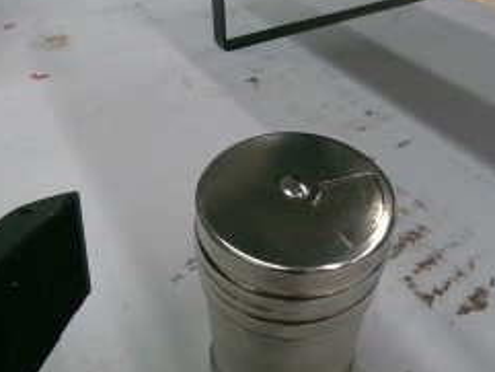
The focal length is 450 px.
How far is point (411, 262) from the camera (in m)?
0.175
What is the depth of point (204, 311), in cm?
15.9
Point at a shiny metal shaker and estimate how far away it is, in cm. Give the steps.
Location: (292, 196)
Edges: (202, 281), (376, 281)
Size in the image = 376 - 202 = 174 px
Physical size: about 3.5 cm
Distance = focal length * physical size / size in the image = 450 * 3.5 / 174 = 9.1 cm
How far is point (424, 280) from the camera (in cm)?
16.8
